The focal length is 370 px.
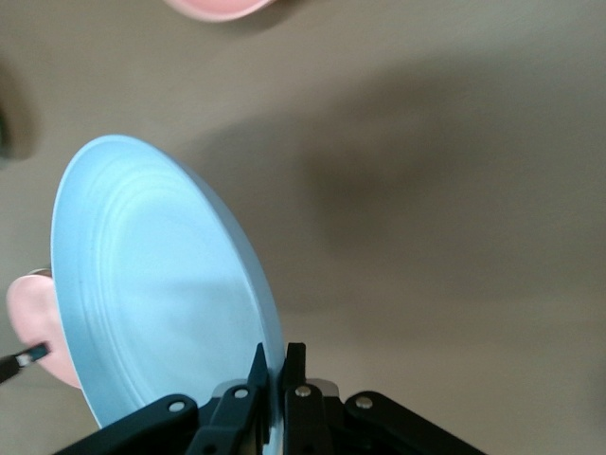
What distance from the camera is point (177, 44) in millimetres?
335

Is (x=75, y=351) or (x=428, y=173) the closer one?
(x=75, y=351)

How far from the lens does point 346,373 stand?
40.9 cm

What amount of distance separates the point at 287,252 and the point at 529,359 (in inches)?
9.61

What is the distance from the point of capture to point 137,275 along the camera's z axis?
0.226 metres

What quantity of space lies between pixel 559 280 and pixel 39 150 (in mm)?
583

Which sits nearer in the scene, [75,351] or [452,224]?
[75,351]

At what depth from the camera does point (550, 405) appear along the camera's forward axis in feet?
1.096

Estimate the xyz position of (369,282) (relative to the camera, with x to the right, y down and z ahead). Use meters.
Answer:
(0.062, 0.051, 0.355)

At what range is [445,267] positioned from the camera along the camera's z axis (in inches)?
12.62

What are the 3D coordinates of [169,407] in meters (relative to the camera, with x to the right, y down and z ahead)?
(-0.040, 0.053, 0.107)

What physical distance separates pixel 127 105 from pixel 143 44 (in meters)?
0.068

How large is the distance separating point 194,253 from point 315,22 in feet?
0.677

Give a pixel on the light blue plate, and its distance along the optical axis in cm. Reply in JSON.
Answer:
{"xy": [160, 284], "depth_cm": 21.7}

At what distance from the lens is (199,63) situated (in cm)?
33.5

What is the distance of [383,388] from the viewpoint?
397mm

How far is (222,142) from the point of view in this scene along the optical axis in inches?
14.12

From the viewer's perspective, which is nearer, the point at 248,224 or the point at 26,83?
the point at 248,224
